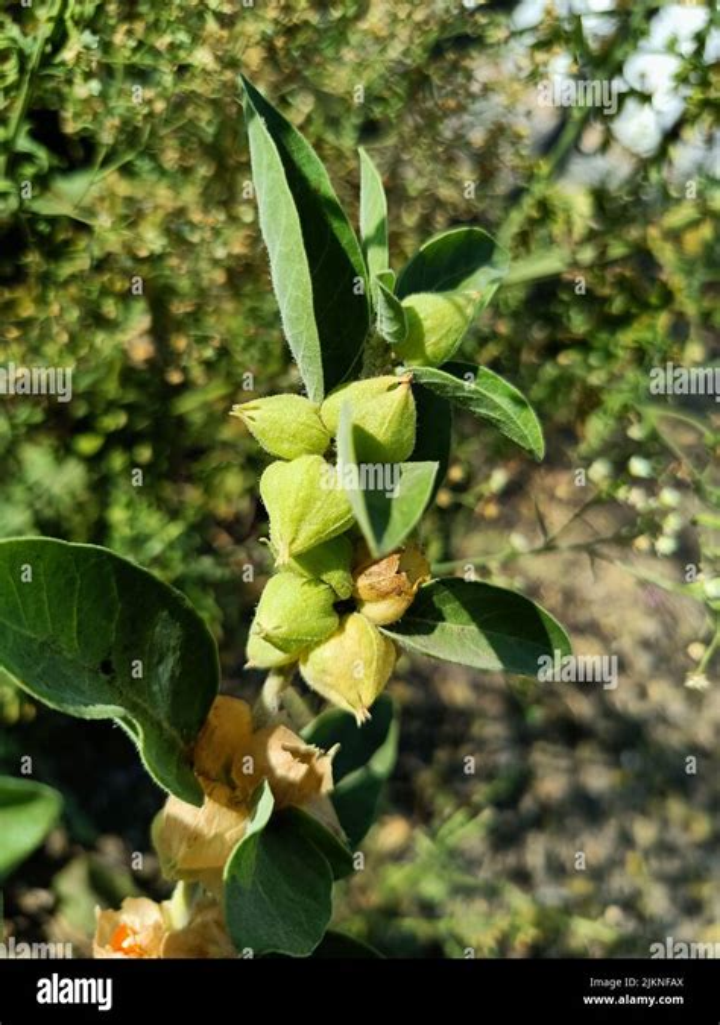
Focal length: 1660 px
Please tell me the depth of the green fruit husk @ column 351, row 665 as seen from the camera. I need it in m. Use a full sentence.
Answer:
The photo places the green fruit husk @ column 351, row 665 at a depth of 0.279 m.
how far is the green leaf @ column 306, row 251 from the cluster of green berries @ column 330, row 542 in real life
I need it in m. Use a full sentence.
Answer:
The Euclidean distance from the cluster of green berries @ column 330, row 542 to the green leaf @ column 306, row 251 measures 0.050 m.
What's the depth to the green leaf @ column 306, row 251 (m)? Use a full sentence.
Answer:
Relative to the camera, the green leaf @ column 306, row 251 sits at a depth of 0.284 m.
